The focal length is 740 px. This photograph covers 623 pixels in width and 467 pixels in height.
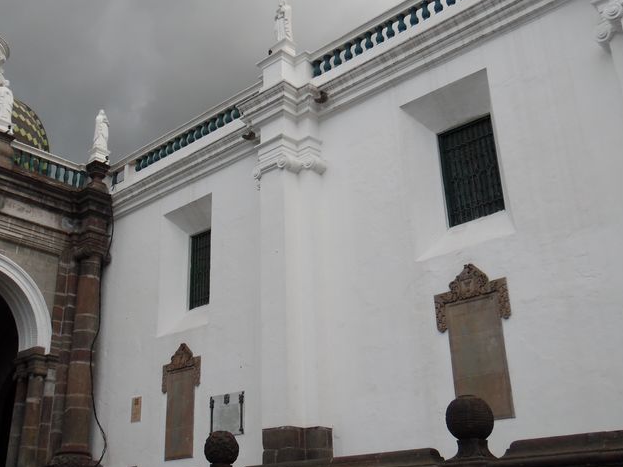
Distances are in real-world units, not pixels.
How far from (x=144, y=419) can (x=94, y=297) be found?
2896 millimetres

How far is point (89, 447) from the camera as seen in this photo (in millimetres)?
13531

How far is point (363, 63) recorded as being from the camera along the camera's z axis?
36.8 feet

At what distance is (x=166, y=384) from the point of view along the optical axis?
1273cm

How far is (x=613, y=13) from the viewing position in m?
8.50

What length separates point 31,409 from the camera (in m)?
13.1

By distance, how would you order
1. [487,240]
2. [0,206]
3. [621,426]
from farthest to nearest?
[0,206] > [487,240] > [621,426]

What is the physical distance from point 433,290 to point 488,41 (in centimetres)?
342

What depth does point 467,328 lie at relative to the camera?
9239mm

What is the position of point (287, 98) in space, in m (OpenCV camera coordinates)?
(-0.38, -2.14, 11.73)

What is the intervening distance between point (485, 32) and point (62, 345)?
30.9ft

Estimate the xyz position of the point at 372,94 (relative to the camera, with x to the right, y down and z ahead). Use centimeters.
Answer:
(91, -211, 1129)

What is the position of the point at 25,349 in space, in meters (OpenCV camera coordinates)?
(-5.37, 2.18, 13.66)

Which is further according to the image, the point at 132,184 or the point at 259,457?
the point at 132,184

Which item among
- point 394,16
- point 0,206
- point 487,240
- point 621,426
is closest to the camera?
point 621,426

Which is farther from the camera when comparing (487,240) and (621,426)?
(487,240)

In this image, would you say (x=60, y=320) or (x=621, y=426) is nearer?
(x=621, y=426)

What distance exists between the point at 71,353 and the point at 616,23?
35.3 ft

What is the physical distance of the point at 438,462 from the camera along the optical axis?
17.9ft

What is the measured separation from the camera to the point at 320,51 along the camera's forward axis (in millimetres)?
12284

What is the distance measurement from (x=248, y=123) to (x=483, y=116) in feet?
12.7

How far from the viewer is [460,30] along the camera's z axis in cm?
1030

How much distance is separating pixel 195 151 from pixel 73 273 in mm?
3716
